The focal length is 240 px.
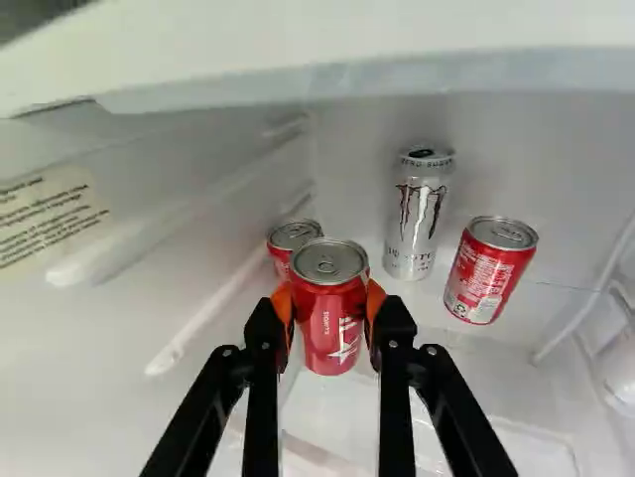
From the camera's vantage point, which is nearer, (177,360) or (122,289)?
(122,289)

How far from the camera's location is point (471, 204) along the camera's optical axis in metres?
0.28

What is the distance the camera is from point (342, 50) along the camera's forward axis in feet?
0.12

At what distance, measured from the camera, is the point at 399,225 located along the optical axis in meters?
0.27

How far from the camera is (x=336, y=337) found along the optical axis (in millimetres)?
148

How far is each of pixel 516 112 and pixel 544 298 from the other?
24.5 centimetres

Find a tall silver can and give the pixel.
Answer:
(416, 213)

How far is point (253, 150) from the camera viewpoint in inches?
8.56

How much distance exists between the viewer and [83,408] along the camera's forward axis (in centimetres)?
12.4

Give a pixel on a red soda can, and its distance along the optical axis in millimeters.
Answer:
(329,320), 140 millimeters

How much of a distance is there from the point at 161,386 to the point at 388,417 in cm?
16.3

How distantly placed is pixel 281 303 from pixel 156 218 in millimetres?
94

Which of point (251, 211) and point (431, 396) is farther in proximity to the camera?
point (251, 211)

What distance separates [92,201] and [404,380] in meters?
0.17

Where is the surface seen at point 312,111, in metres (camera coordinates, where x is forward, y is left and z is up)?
(0.289, 0.018, 0.167)

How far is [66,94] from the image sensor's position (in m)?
0.06

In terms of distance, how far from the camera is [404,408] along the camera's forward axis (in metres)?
0.10

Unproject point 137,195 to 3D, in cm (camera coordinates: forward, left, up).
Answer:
(13.3, 10.7, 3.0)

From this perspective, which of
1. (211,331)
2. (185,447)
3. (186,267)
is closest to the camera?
(185,447)
